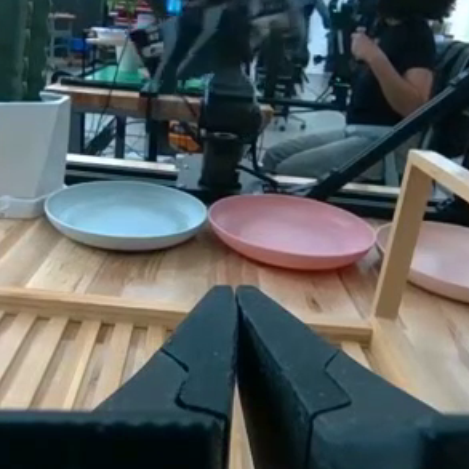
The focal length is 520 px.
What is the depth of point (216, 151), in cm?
74.2
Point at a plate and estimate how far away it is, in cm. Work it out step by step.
Position in the image: (119, 215)
Endpoints: (47, 216), (205, 216)
Size in the image = 205 - 47 = 158 px
Physical size ~ 19.2 cm
Depth = focal length * physical size / size in the image = 520 * 19.2 / 158 = 63.2 cm
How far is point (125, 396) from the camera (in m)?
0.061
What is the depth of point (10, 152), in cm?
61.1
